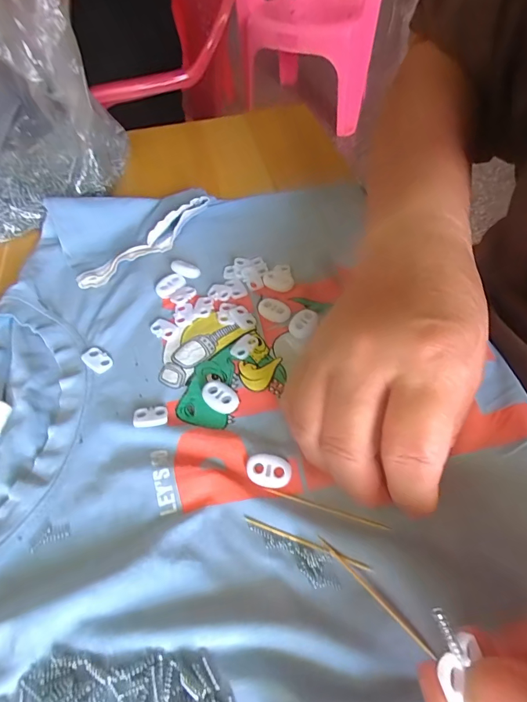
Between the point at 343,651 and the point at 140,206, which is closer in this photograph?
the point at 343,651

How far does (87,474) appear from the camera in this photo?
0.196 m

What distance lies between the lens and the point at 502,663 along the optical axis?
100 mm

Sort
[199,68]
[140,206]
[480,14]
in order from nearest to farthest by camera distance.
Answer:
[480,14]
[140,206]
[199,68]

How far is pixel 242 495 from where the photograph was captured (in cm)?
18.4

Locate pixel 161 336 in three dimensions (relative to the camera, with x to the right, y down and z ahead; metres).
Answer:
(-0.066, -0.009, 0.246)

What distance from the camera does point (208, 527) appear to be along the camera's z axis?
180mm

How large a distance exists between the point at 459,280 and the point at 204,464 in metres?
0.147

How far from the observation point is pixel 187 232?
0.301 meters

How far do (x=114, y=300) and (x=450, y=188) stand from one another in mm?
218

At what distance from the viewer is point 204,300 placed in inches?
10.23

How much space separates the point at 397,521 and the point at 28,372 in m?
0.218

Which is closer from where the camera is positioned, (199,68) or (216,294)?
(216,294)

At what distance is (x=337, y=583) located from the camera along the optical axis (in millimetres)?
165

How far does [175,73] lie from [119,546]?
0.673 m

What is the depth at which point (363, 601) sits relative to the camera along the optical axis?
0.162m

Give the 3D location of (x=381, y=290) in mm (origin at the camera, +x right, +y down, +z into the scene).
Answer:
(51, -26, 165)

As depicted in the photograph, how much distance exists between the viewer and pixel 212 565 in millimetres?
170

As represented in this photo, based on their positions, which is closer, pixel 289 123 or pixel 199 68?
pixel 289 123

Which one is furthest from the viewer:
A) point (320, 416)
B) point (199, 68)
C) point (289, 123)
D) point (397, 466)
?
point (199, 68)

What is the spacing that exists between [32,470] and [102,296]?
123 millimetres

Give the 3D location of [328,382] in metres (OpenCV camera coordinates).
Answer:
(0.026, 0.013, 0.155)

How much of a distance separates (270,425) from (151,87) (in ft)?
2.100
